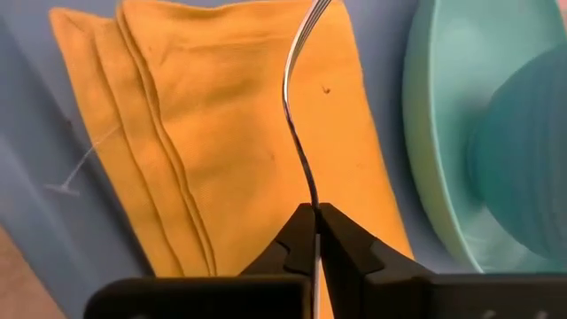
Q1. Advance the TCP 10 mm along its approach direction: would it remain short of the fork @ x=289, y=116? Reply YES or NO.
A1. YES

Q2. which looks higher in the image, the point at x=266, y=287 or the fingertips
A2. the fingertips

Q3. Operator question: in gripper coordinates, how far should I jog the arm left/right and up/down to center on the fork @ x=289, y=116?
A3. left 9 mm, up 31 mm

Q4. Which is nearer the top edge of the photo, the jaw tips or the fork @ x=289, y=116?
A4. the fork @ x=289, y=116

